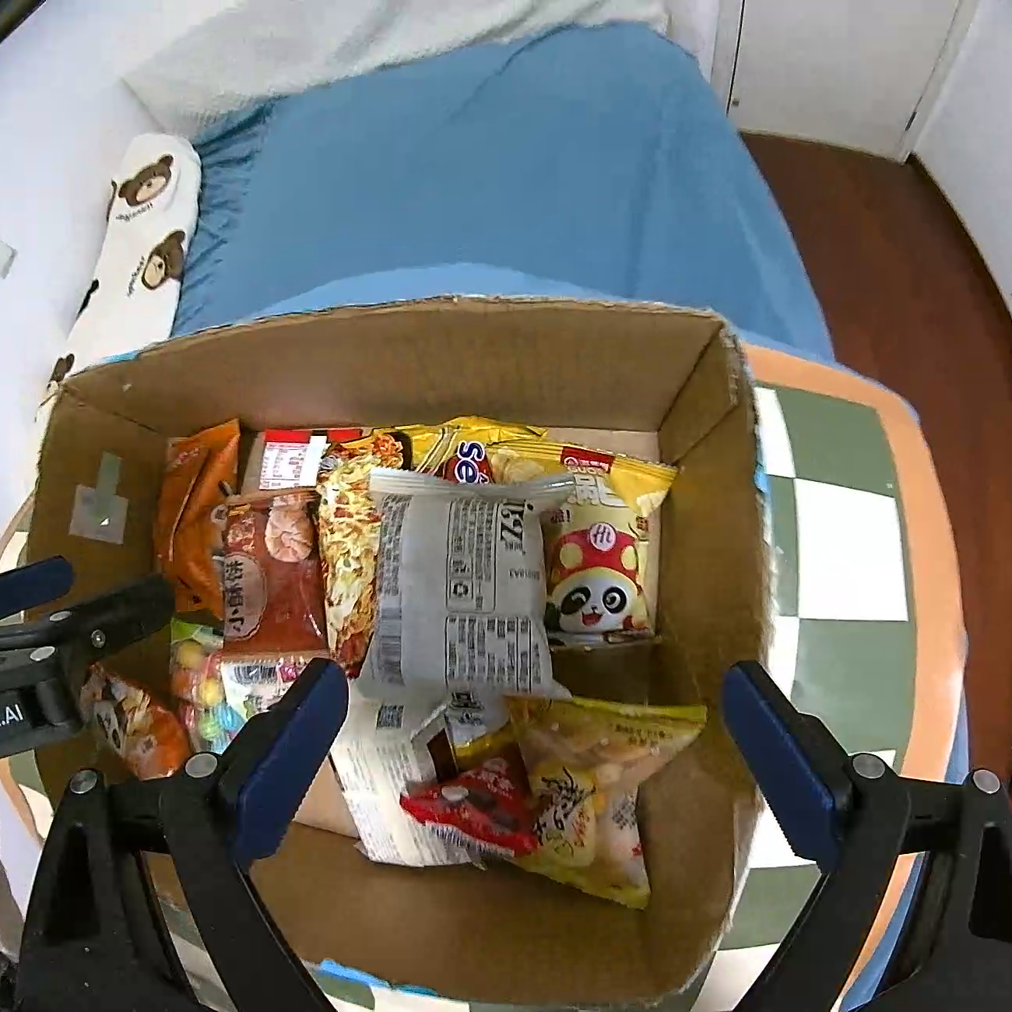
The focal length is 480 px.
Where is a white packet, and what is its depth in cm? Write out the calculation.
Location: (460, 560)
Opposite edges: (463, 687), (471, 485)
Apparent span = sqrt((471 - 463)^2 + (687 - 485)^2) = 202 px
Physical span: about 7.0 cm
Depth = focal length * physical span / apparent span = 480 * 7.0 / 202 = 16.6 cm
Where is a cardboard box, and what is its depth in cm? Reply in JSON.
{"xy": [512, 936], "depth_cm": 14.6}
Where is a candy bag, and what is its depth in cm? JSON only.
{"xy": [590, 753], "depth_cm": 16.5}
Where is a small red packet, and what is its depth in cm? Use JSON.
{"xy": [482, 809], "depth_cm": 16.3}
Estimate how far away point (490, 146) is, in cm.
65.0
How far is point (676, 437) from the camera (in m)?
0.198
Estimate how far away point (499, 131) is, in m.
0.654
